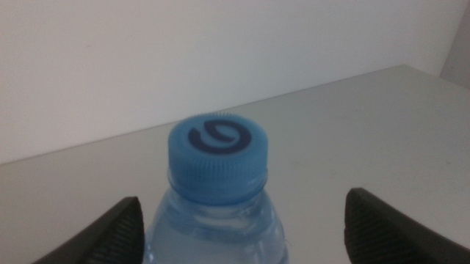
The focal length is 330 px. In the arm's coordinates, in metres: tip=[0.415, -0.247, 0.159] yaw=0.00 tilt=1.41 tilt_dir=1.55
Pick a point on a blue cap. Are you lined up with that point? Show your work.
Blue cap: pixel (218, 155)
Going straight down, the gripper lands: below the image
Gap right in the image ≈ -0.009 m
Gap up in the image ≈ 0.217 m
Image right, in the arm's axes = (cos(yaw), sin(yaw)) = (cos(0.00), sin(0.00)) = (1.000, 0.000)
Image up, in the arm's axes = (-sin(yaw), cos(yaw)) = (0.000, 1.000)
Move = gap right × image right + gap up × image up = -0.009 × (1.000, 0.000) + 0.217 × (0.000, 1.000) = (-0.009, 0.217) m
Goal = tip + move = (0.415, -0.247) + (-0.009, 0.217) = (0.406, -0.030) m
Distance to move = √((-0.009)² + 0.217²) = 0.217 m
Lined up (within 0.02 m)? 0.217 ≥ 0.02, so no
